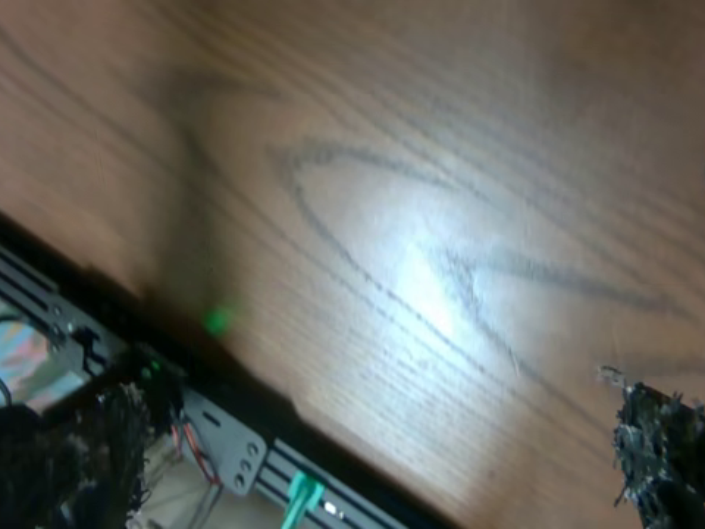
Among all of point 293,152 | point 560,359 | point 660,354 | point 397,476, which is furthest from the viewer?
point 397,476

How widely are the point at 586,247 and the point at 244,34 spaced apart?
201 mm

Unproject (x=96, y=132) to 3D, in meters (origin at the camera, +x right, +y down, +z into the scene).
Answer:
(-0.168, -0.087, 0.318)

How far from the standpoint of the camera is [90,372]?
367 millimetres

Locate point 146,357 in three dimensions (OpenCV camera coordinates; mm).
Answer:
(-144, 65, 339)

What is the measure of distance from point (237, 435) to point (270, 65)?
0.777 feet

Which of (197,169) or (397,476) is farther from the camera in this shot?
(397,476)

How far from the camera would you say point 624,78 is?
0.19 metres

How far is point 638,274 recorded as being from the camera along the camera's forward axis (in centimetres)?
21.0

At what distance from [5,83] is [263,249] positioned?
22.4 centimetres

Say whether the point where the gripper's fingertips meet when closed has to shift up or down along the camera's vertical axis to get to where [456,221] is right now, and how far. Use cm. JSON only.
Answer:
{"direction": "up", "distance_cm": 5.6}

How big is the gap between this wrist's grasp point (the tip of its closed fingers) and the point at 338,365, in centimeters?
21.2

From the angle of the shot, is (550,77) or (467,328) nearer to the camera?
(550,77)

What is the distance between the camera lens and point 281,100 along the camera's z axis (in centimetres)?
25.4

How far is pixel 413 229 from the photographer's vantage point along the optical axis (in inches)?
9.80

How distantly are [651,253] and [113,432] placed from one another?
214mm

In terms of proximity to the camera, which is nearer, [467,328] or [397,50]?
[397,50]

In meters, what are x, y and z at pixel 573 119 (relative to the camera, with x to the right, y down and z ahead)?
(0.095, -0.062, 0.199)

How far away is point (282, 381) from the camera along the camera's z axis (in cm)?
33.1

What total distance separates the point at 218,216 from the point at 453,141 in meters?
0.15

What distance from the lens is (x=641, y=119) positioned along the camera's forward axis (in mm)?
188

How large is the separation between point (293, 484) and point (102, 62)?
29.8 cm

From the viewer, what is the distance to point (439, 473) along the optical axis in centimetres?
30.3

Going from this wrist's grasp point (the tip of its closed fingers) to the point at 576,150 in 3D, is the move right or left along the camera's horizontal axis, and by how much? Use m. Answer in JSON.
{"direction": "right", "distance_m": 0.094}

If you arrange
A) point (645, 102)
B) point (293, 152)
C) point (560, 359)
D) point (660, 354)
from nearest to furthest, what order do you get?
point (645, 102), point (660, 354), point (560, 359), point (293, 152)

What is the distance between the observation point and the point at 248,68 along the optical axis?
0.25 metres

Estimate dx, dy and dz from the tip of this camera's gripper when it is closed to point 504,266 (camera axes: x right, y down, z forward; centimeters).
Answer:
(7.3, -3.3, 14.1)
